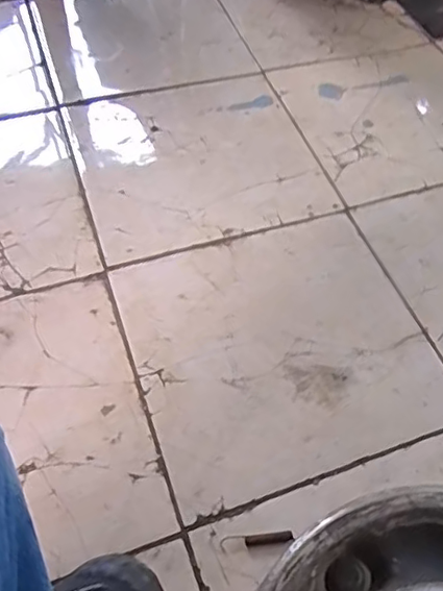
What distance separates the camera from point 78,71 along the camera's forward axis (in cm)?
120.5

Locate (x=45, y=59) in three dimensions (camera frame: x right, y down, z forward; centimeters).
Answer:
(-34.2, -46.2, 123.2)

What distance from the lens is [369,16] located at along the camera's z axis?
4.401ft

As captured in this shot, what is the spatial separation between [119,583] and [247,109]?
0.85 meters

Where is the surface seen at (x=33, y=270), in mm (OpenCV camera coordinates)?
(-272, -36, 922)

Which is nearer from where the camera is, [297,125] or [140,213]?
[140,213]

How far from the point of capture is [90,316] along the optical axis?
87.7 centimetres

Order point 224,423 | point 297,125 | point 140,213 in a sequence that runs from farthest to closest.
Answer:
point 297,125 > point 140,213 > point 224,423

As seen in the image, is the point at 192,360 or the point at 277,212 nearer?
the point at 192,360

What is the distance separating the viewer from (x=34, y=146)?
1.13m

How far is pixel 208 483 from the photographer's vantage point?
0.72 m

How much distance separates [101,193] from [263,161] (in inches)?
10.92

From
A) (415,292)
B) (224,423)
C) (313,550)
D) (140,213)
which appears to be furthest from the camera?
(140,213)

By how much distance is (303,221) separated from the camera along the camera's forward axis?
0.98 m

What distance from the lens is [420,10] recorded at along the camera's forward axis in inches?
53.41

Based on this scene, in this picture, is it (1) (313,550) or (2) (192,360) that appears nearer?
(1) (313,550)

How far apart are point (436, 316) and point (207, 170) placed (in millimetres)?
457

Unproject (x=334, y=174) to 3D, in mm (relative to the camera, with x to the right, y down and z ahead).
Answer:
(196, -210, 1039)

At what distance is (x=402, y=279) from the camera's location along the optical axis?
2.951 feet

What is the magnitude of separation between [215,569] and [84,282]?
0.45 m

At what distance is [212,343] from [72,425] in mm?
207

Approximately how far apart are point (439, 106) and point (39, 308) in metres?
0.82

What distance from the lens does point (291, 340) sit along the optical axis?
844mm
